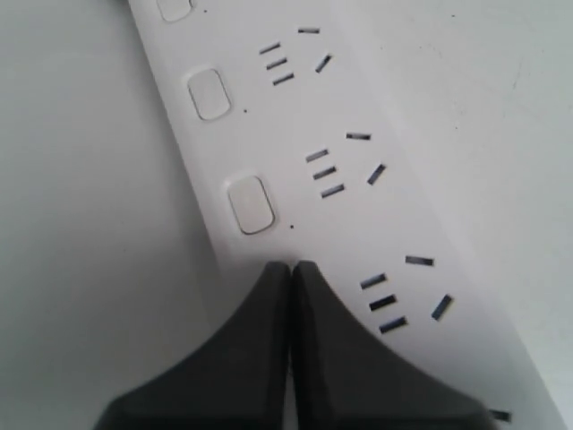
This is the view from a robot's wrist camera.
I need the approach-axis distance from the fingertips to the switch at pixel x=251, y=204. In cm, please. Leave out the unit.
1.7
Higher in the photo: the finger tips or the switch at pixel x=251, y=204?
the switch at pixel x=251, y=204
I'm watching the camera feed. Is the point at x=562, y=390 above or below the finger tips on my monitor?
below
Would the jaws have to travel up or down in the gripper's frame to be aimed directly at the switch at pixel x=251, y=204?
up
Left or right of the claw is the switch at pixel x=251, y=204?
left
